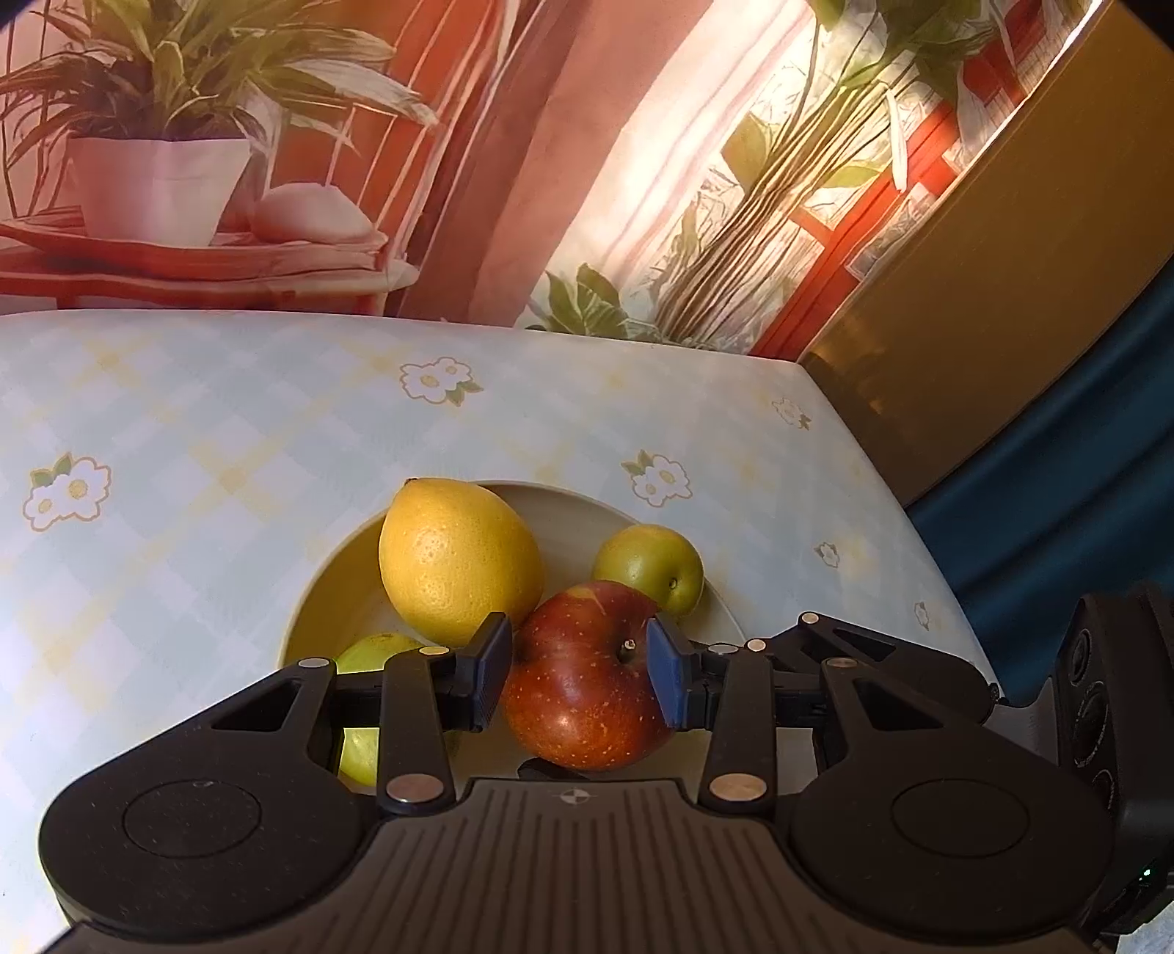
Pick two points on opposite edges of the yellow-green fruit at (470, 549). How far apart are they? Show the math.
True span: about 5.2 cm
Endpoints: (383, 581), (528, 529)
Span in pixels = sqrt((528 - 383)^2 + (581 - 529)^2) = 154 px
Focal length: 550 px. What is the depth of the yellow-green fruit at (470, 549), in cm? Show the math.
Depth = focal length * true span / span in pixels = 550 * 5.2 / 154 = 18.6 cm
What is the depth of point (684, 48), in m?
0.288
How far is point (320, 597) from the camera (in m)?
0.168
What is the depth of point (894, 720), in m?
0.077
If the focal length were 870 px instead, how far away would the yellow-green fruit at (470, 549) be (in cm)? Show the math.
Depth = focal length * true span / span in pixels = 870 * 5.2 / 154 = 29.4 cm
